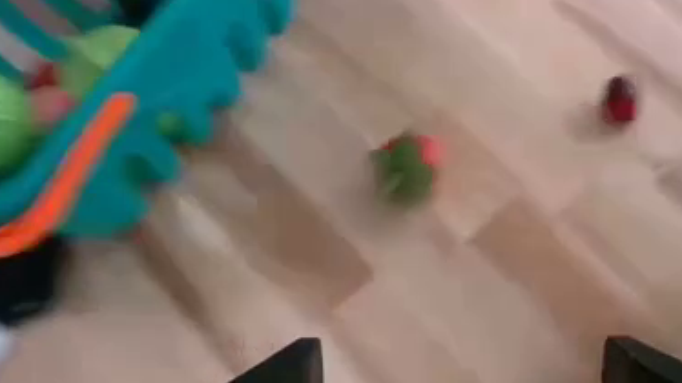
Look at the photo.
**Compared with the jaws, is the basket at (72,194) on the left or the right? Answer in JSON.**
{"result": "left"}

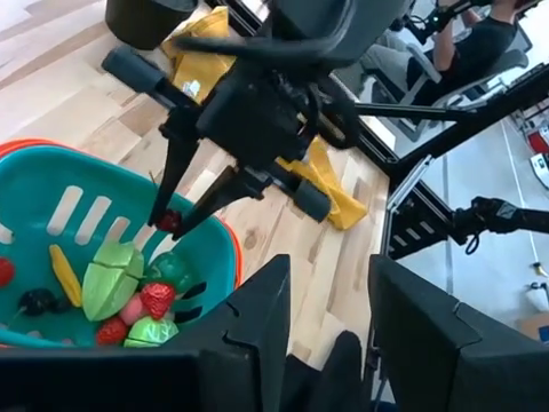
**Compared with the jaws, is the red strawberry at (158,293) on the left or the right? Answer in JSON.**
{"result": "left"}

